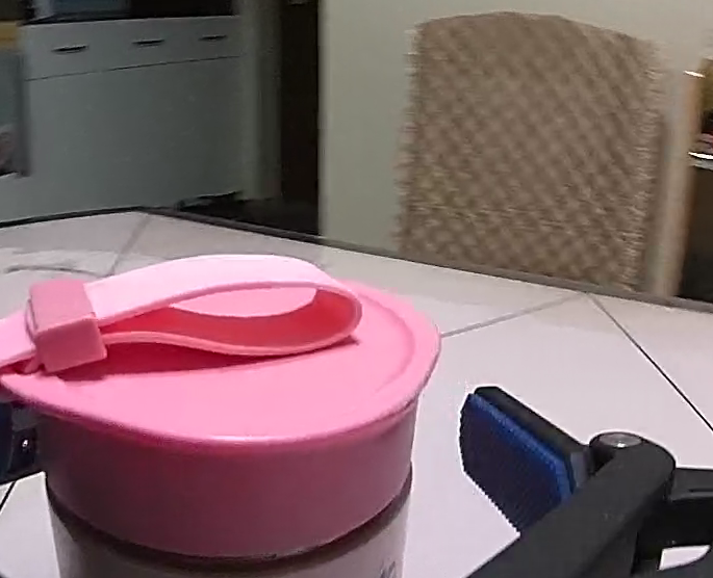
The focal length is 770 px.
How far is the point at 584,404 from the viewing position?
42.8 centimetres

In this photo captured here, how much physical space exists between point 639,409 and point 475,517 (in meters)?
0.147

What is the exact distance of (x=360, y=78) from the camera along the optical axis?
1.457 metres

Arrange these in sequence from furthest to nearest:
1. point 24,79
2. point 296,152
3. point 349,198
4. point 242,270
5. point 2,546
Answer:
1. point 296,152
2. point 24,79
3. point 349,198
4. point 2,546
5. point 242,270

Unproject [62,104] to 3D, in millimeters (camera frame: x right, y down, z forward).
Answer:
(-920, -580, 2277)

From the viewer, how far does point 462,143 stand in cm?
123.1

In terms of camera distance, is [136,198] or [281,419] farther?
[136,198]

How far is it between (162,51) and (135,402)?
8.965 feet

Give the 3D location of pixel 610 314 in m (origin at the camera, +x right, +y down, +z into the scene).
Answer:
(0.188, 0.021, 0.553)

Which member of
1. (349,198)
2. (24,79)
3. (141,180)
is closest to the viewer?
(349,198)

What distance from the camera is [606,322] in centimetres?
54.3

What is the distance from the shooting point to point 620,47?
3.630 ft

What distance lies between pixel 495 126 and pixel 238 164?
2.065 meters

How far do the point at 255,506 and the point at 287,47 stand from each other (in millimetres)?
3105

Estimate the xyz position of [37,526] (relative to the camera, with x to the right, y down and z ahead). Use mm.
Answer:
(-133, 105, 304)

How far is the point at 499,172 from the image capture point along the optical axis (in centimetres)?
122.0

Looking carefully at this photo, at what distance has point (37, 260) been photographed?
2.021ft

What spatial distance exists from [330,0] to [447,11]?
0.249m

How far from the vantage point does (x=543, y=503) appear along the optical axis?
0.111 m

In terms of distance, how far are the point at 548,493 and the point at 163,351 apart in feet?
0.232

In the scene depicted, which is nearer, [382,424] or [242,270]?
[382,424]

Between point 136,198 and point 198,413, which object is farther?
point 136,198

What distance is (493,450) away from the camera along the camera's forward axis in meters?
0.127
